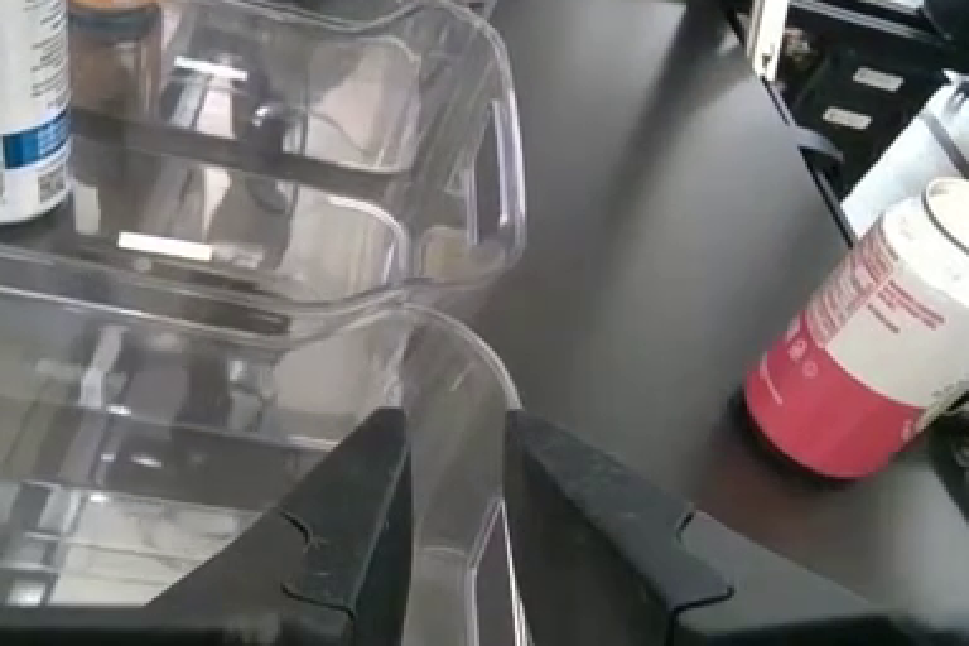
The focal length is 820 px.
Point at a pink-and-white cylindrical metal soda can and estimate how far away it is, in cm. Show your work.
Pixel: (942, 291)
Edges: (846, 259), (960, 391)
Size in the image = √((960 - 846)² + (391 - 259)²) = 174 px
Physical size ≈ 6.2 cm
Depth = focal length × physical size / size in the image = 820 × 6.2 / 174 = 29.2 cm
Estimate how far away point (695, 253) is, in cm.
43.2
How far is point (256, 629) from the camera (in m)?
0.035
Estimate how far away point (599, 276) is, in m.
0.398
